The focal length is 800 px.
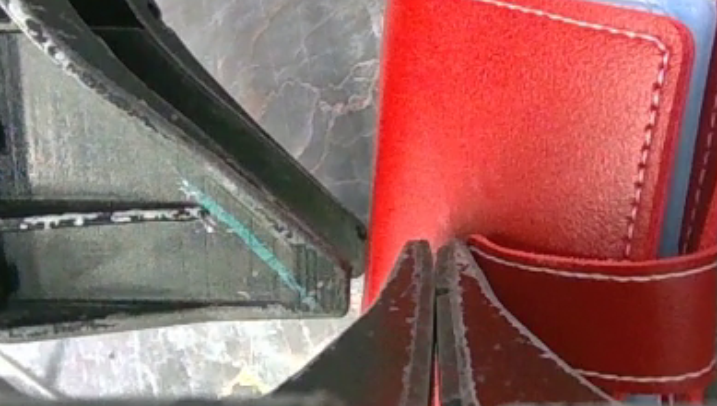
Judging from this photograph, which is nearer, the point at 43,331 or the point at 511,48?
the point at 511,48

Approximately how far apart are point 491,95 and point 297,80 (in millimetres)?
91

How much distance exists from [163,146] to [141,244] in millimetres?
21

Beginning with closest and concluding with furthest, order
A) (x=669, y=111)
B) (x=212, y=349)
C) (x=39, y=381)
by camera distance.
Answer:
(x=669, y=111) < (x=212, y=349) < (x=39, y=381)

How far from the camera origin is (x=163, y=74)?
19.3 cm

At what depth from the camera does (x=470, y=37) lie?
0.469 feet

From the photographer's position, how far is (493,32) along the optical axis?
13.8 cm

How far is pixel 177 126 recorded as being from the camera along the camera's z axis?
0.535 ft

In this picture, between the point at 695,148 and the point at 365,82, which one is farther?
the point at 365,82

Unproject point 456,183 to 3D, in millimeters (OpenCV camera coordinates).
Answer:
(19, -4, 151)

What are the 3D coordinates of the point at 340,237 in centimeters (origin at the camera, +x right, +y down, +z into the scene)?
(-0.4, 0.8, 18.8)

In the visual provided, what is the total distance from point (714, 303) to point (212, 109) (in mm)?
122

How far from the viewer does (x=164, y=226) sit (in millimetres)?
168

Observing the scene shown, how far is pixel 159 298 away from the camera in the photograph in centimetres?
17.3

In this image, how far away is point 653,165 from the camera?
11.5 centimetres

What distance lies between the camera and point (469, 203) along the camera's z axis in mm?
149

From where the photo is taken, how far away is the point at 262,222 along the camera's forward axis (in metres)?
0.166

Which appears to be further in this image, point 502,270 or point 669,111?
point 502,270

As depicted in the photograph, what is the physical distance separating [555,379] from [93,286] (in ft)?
0.384

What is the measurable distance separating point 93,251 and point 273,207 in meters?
0.038

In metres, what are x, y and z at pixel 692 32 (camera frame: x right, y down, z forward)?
(0.049, -0.025, 0.111)

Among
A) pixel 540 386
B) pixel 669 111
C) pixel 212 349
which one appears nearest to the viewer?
pixel 540 386

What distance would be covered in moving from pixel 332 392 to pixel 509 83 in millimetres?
73
